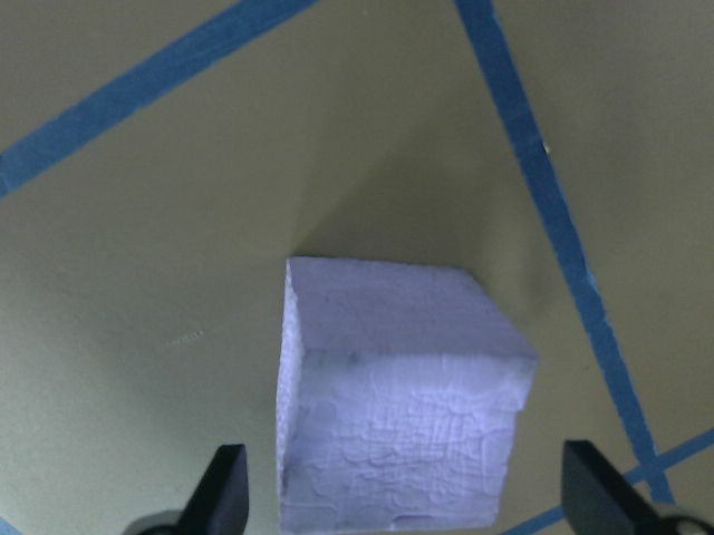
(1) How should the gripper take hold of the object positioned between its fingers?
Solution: Gently, by its opposite sides
(2) Find the distance between pixel column 592, row 464 and pixel column 665, row 273. Give it in centimeters.
Solution: around 10.1 cm
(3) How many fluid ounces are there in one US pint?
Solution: 16 fluid ounces
(4) Checking: how far is the block at column 391, row 412 from pixel column 499, row 465 (centimeters)?
Solution: around 3.6 cm
(5) From the camera, how far is the block at column 391, row 412 (centimeters)?
Solution: around 12.6 cm
(6) Please tell me the depth of pixel column 529, row 198 as seen from the camera. Give it in centimeters.
Solution: around 17.7 cm
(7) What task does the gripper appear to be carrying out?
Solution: Picking up or placing an object
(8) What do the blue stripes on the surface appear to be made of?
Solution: Adhesive tape
